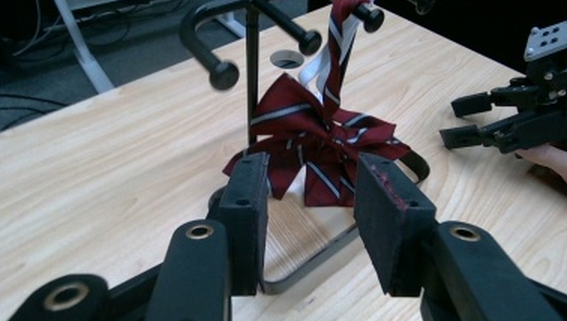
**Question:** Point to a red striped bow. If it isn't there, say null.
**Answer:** 321,141

